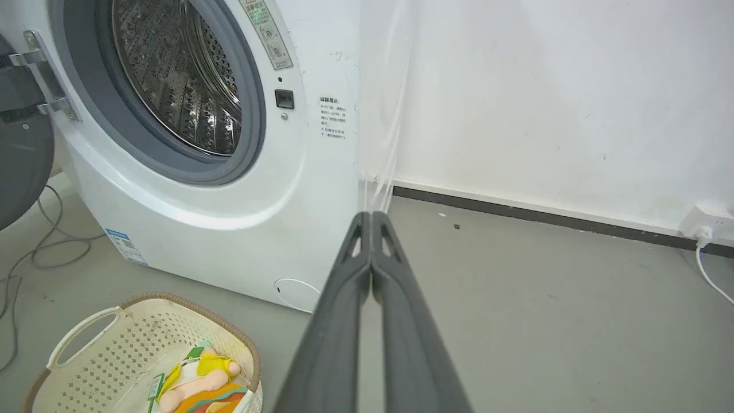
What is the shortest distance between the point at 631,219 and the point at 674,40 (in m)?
0.49

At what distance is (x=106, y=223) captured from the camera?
0.61 meters

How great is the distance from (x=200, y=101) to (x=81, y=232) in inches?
23.57

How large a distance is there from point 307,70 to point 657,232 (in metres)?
1.10

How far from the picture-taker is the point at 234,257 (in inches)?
21.66

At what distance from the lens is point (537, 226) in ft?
2.93

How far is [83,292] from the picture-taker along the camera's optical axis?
0.66 m

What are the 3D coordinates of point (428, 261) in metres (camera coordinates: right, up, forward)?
(0.172, -0.158, 0.775)

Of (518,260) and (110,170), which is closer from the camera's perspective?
(110,170)

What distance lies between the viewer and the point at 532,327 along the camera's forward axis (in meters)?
0.63

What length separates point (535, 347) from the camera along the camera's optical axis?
23.44 inches

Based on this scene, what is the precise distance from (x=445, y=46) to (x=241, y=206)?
2.012ft

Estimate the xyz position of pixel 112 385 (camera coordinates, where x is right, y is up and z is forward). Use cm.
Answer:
(-44.9, -32.1, 47.4)

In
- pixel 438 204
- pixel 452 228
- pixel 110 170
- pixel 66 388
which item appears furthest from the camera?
pixel 438 204

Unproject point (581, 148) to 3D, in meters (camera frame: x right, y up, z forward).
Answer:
(0.587, 0.151, 0.749)

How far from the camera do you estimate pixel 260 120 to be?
371 millimetres

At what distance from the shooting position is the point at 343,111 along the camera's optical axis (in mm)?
312

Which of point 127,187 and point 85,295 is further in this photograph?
point 85,295

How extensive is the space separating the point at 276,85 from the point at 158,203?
37.7 centimetres

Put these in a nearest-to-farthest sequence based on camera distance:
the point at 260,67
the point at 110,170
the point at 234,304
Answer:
the point at 260,67, the point at 110,170, the point at 234,304

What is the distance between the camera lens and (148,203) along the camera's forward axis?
1.731ft

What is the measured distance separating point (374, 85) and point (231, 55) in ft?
0.56

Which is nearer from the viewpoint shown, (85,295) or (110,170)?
(110,170)
